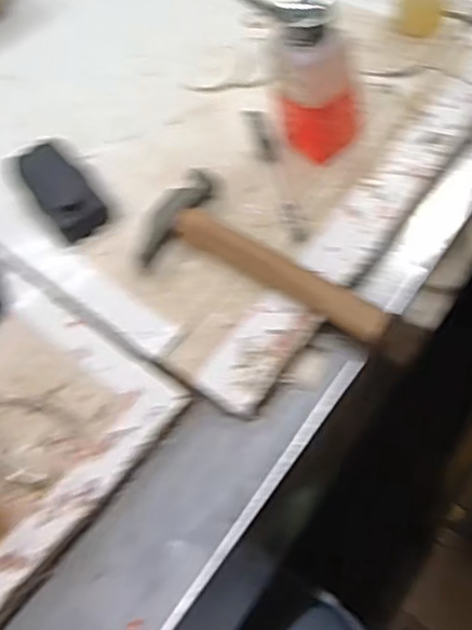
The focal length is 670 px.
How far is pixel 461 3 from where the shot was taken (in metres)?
0.612

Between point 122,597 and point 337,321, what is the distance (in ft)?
0.696

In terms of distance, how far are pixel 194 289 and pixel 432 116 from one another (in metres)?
0.253

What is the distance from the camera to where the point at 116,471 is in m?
0.456

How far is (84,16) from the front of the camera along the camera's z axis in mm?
729

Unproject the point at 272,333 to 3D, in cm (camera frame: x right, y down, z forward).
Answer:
(2.8, 1.0, 47.7)

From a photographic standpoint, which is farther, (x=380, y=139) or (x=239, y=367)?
(x=380, y=139)

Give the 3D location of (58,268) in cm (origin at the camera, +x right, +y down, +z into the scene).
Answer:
(-13.4, -4.1, 54.5)

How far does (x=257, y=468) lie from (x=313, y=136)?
0.259m

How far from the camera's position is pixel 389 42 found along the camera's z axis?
0.595 meters

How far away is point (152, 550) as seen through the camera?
1.440 ft

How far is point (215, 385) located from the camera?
467 mm

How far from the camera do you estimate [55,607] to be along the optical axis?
434 mm

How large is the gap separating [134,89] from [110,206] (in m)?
0.151

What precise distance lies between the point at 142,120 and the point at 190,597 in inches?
15.78

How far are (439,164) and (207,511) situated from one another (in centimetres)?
31.8

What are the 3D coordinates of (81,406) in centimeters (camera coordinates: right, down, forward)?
(-10.0, 5.7, 48.2)

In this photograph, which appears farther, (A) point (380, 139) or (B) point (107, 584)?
(A) point (380, 139)

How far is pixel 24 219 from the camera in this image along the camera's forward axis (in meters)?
0.582

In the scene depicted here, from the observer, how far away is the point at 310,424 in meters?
0.457
